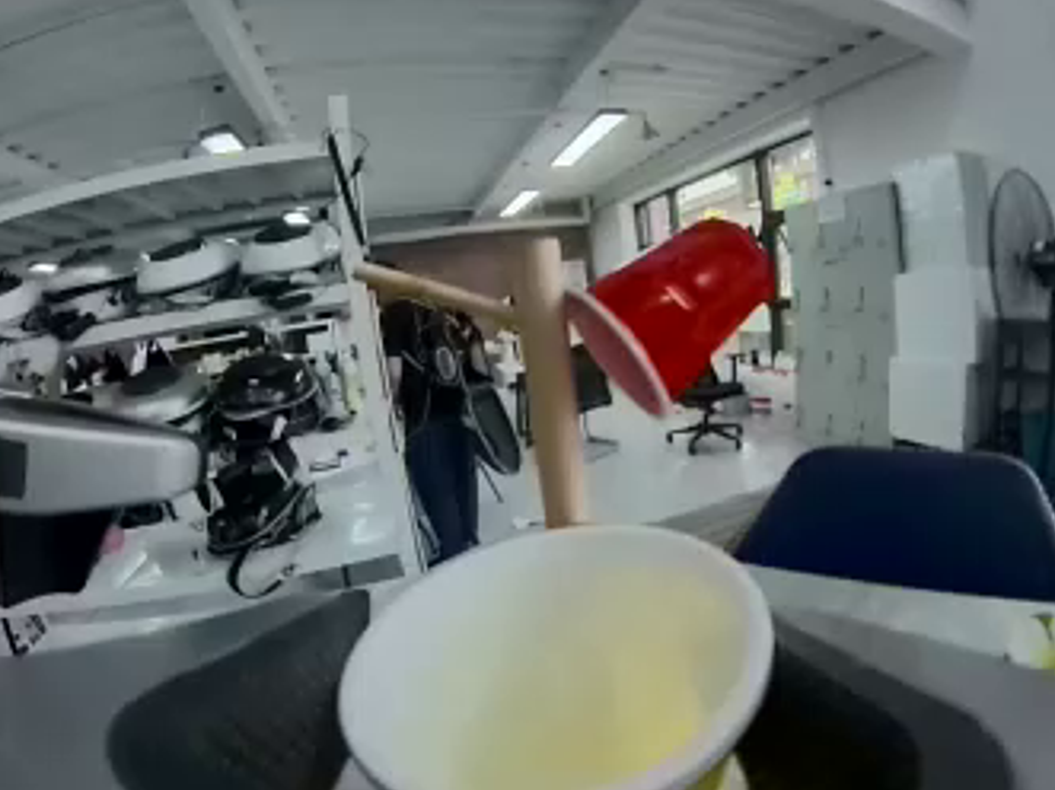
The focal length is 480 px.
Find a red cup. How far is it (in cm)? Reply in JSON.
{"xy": [654, 320], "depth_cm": 18.1}
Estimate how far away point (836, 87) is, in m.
2.92
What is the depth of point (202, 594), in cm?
116.4
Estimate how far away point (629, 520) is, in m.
2.67
